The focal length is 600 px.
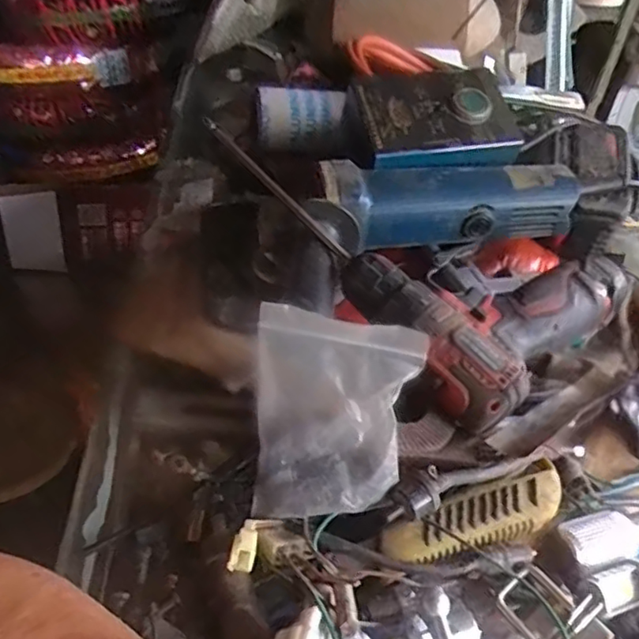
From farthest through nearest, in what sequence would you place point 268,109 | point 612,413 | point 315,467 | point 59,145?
point 59,145
point 268,109
point 612,413
point 315,467

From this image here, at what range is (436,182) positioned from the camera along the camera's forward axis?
0.477 meters

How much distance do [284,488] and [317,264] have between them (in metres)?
0.155

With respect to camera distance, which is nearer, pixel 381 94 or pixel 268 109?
pixel 381 94

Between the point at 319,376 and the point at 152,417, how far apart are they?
13.1 centimetres

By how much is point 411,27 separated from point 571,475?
2.594 feet

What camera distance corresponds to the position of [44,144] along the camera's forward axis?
1311 millimetres

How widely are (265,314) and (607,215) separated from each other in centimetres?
34.6

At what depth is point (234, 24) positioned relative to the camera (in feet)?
3.232

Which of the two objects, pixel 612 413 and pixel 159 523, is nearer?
pixel 159 523

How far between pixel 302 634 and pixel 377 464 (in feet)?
0.315

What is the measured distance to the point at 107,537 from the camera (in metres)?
0.359

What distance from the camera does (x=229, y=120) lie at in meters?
0.909

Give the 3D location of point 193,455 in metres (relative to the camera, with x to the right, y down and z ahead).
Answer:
(-0.084, 0.091, 0.398)

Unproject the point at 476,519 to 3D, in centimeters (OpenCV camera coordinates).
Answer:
(9.0, 11.4, 34.2)

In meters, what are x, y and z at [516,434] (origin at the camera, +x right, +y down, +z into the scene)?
(0.128, 0.074, 0.390)

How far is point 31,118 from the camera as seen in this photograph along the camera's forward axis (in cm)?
129.8

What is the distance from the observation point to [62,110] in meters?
1.265

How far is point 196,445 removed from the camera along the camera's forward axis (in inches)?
15.67

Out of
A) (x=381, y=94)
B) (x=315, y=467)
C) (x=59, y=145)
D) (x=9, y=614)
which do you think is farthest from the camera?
(x=59, y=145)

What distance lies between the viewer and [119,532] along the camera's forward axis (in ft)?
1.188

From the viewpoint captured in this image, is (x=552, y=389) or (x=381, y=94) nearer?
(x=552, y=389)

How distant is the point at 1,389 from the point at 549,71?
119.4cm
